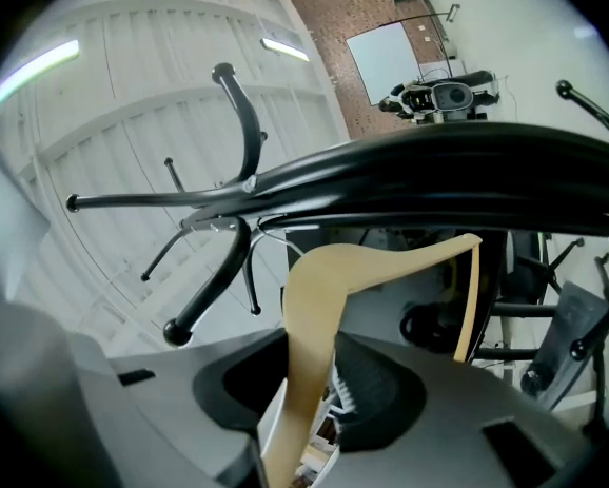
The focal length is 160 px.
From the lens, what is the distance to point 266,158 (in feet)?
6.76

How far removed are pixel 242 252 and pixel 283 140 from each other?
8.967 ft

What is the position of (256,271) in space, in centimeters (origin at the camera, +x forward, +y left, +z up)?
(199.2, 61.8, -35.1)

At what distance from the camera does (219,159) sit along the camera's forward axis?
155.4 cm

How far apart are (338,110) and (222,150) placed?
113.58 inches

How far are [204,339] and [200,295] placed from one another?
1944 mm

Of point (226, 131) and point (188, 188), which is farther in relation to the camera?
point (226, 131)

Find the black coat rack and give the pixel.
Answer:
(450, 175)

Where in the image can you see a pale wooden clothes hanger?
(322,296)

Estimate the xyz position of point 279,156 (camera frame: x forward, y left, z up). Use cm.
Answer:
(223.9, 38.2, 132.7)

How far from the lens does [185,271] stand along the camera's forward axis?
49.38 inches

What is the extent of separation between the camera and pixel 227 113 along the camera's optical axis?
1.53 meters

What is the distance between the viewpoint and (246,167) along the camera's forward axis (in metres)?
0.13

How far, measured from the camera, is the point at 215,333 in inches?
60.23

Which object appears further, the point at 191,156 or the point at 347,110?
the point at 347,110

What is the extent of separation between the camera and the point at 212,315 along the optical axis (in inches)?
59.91

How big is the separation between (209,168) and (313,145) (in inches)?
84.63

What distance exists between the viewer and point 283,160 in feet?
7.61
